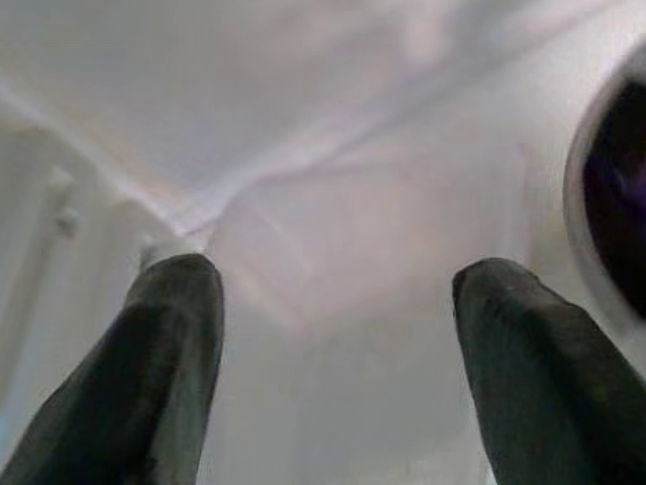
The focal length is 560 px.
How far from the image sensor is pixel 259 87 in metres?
0.304

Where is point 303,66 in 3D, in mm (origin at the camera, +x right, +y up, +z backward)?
(-10, 93, -295)

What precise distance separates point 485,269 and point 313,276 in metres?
0.330

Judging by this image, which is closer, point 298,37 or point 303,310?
point 298,37

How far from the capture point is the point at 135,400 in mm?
60

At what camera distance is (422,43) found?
29.1cm

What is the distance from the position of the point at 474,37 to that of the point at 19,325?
0.856 ft

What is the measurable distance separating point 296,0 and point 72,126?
13.9 cm

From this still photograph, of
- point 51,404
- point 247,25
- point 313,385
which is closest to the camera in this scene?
point 51,404

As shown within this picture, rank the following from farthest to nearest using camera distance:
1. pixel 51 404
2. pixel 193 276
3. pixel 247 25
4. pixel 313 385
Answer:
pixel 313 385 → pixel 247 25 → pixel 193 276 → pixel 51 404

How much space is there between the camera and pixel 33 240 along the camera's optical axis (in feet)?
0.883

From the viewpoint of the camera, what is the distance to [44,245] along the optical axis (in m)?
0.274

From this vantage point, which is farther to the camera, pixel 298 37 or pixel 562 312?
pixel 298 37

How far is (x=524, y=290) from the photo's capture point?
0.274ft

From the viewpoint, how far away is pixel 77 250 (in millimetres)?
291

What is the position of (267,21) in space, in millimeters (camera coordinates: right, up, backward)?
(-27, 108, -270)

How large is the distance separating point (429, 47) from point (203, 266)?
238 mm

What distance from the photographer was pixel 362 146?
34.5cm

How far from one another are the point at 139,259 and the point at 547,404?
0.296 meters

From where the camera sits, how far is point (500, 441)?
0.081 m

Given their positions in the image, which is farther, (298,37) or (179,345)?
(298,37)

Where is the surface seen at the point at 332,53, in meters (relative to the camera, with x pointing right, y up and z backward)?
(0.005, 0.099, -0.291)

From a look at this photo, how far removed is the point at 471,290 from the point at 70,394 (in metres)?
0.063
